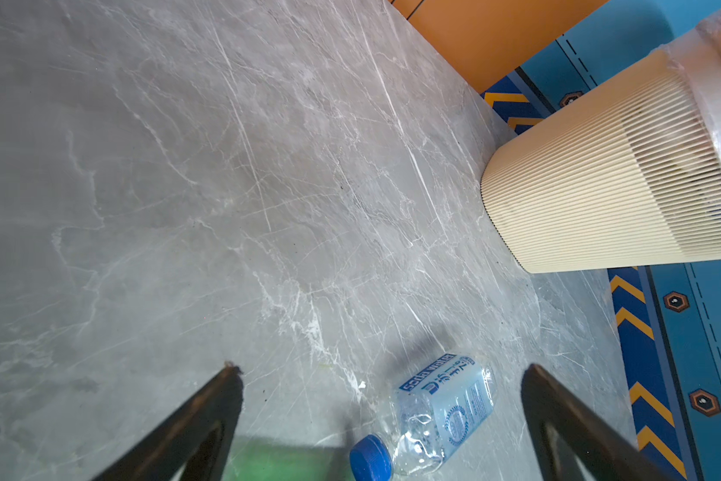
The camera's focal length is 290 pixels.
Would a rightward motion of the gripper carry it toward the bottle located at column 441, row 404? yes
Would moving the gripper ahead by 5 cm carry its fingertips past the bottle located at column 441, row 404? no
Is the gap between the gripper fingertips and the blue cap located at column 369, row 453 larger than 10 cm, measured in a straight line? yes
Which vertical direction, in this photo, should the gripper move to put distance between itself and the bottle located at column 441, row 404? up
